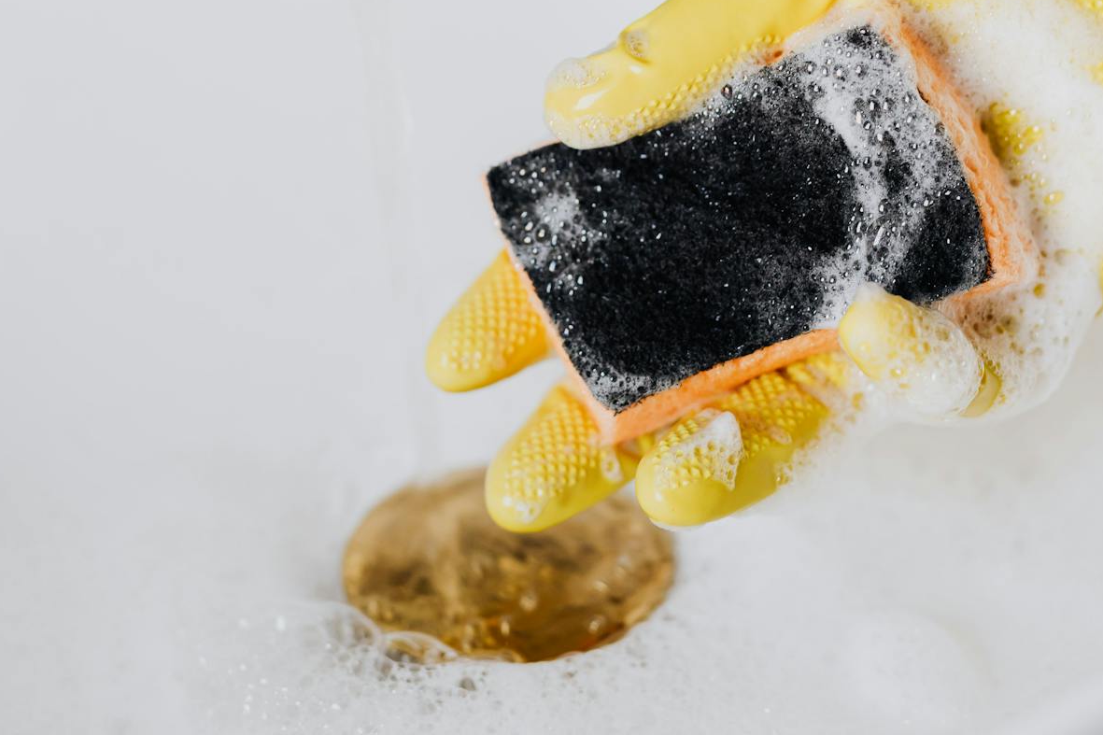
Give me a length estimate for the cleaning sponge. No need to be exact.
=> Approximately 8 centimetres
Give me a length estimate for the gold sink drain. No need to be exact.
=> Approximately 7 centimetres
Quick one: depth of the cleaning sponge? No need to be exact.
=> Approximately 47 centimetres
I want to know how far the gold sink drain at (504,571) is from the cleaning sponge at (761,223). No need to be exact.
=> Approximately 12 centimetres
